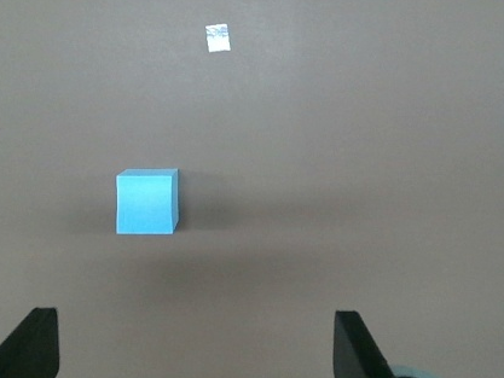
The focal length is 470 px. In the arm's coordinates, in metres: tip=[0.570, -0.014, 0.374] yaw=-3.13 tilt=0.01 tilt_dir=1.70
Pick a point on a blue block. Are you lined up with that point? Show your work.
Blue block: pixel (146, 192)
Spot straight below the gripper: (218, 164)
Gap right in the picture ≈ -0.073 m
Gap up in the picture ≈ -0.019 m
Picture right, in the arm's axes = (cos(yaw), sin(yaw)) = (cos(-3.13), sin(-3.13)) = (-1.000, -0.012)
Picture up, in the arm's axes = (-sin(yaw), cos(yaw)) = (0.012, -1.000)
Move = gap right × picture right + gap up × picture up = -0.073 × (-1.000, -0.012) + (-0.019) × (0.012, -1.000) = (0.073, 0.020) m
Goal = tip + move = (0.570, -0.014) + (0.073, 0.020) = (0.643, 0.006) m
Length of the move = √(0.073² + 0.020²) = 0.076 m
Lined up (within 0.02 m)? 0.076 ≥ 0.02, so no
